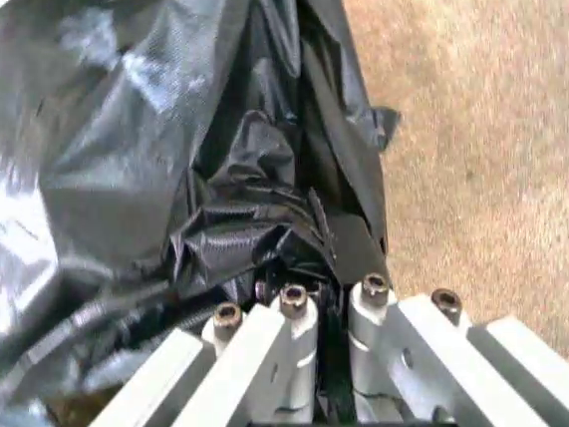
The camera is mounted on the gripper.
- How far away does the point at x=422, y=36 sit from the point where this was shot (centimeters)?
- The point at x=422, y=36 sits about 39.3 centimeters away.
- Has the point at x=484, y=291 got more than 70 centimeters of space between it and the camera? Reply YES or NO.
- NO.
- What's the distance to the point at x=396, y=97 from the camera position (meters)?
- Approximately 0.398 meters.
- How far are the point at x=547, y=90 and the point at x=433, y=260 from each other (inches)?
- Roughly 6.5 inches in a straight line.
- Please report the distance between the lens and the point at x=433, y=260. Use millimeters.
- 361 millimeters.
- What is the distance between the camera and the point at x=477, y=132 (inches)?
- Somewhere near 13.8 inches.
